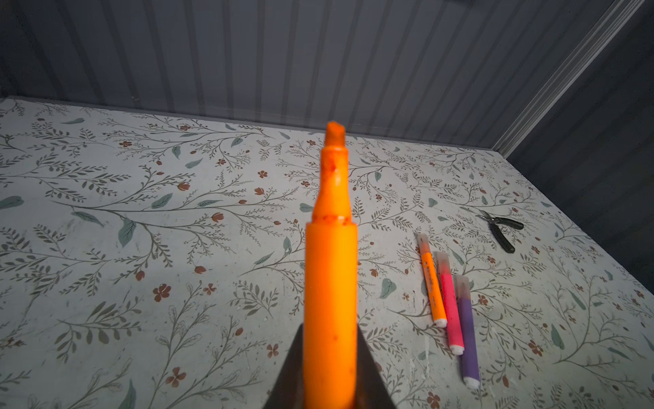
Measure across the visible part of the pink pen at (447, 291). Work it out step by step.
Physical span ≈ 13.3 cm
Opposite edges: (441, 252), (458, 355)
Apparent span = √((458 − 441)² + (355 − 252)²) = 104 px
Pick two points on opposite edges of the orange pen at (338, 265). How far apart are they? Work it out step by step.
Physical span ≈ 1.3 cm
Opposite edges: (305, 265), (356, 266)
Apparent span = √((356 − 305)² + (266 − 265)²) = 51 px
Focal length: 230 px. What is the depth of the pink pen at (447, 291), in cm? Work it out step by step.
Distance from the camera = focal length × physical span / apparent span = 230 × 13.3 / 104 = 29.4 cm
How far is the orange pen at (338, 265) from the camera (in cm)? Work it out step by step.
Distance from the camera = focal length × physical span / apparent span = 230 × 1.3 / 51 = 5.9 cm
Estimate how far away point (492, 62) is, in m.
0.553
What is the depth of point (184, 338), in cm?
21.9
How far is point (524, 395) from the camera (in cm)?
26.1
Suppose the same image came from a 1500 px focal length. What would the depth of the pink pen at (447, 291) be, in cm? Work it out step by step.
Distance from the camera = focal length × physical span / apparent span = 1500 × 13.3 / 104 = 191.8 cm
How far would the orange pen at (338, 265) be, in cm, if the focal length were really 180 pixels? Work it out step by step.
Distance from the camera = focal length × physical span / apparent span = 180 × 1.3 / 51 = 4.6 cm
